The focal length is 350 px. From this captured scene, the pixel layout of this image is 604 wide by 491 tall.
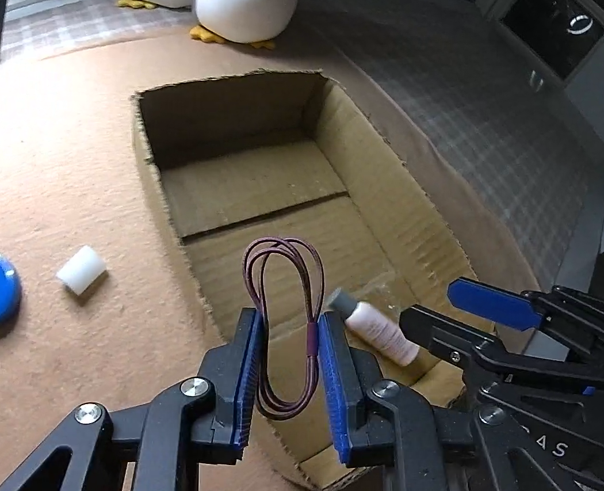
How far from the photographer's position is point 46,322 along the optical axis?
0.192 m

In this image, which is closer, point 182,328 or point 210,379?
point 210,379

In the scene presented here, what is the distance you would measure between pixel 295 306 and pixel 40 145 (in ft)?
0.859

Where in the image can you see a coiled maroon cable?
[286,322]

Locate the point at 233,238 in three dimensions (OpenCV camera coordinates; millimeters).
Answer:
(-52, -5, 265)

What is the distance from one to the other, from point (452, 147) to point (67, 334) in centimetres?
48.4

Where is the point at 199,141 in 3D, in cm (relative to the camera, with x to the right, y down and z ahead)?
(-8.8, -8.9, 28.5)

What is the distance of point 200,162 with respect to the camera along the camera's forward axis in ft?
0.950

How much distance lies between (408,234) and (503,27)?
1.432m

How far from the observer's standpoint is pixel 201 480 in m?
0.186

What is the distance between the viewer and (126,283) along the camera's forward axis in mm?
226

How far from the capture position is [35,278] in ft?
0.656

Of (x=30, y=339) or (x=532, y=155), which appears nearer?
(x=30, y=339)

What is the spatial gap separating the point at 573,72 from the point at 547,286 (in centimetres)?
126.8

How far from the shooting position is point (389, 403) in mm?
73

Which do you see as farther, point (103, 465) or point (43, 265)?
point (43, 265)

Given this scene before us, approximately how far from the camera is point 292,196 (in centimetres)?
30.4

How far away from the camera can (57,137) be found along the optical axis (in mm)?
251
